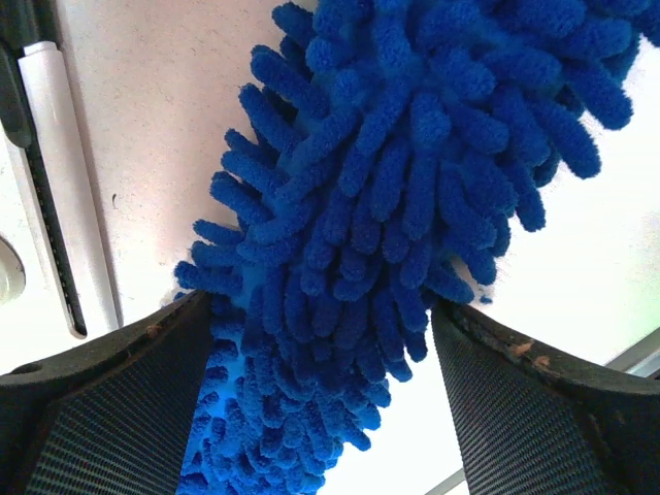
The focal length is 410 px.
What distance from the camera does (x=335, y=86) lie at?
96 millimetres

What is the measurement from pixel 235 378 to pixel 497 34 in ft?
0.442

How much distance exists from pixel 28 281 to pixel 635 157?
0.777 ft

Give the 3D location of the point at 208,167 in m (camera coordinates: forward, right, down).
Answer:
(0.146, -0.043, -0.030)

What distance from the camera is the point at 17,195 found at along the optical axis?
164 mm

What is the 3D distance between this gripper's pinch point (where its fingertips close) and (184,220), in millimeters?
62

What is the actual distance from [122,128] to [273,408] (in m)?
0.113

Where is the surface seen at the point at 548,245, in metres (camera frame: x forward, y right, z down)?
(0.137, 0.074, -0.002)

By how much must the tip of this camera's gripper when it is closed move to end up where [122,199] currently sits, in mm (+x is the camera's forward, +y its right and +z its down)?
(7, -78, -38)

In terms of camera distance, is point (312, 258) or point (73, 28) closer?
point (312, 258)

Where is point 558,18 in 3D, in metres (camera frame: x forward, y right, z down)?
(0.078, 0.044, -0.045)

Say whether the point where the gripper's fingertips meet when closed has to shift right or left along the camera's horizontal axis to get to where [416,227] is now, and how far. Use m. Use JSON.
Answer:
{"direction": "right", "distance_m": 0.023}

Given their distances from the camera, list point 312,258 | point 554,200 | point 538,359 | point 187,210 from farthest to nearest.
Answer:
1. point 187,210
2. point 554,200
3. point 312,258
4. point 538,359

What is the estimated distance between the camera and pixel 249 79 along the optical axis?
0.132 meters

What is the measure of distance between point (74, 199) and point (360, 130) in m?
0.111

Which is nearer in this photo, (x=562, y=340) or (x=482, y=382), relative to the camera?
(x=482, y=382)

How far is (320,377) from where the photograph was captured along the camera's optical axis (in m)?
0.127

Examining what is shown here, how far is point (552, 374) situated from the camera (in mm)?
75

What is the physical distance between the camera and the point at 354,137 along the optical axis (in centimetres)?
10.5

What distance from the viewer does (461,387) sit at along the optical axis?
0.371ft

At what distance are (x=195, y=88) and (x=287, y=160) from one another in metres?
0.049

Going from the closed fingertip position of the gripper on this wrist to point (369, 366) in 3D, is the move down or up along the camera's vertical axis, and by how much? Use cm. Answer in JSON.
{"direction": "down", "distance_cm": 1.8}

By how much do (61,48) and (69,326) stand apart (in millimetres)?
108

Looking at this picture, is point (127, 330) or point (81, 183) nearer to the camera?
point (127, 330)

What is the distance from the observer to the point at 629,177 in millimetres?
125

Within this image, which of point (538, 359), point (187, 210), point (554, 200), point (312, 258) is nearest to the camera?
point (538, 359)

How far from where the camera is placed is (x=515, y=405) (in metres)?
0.081
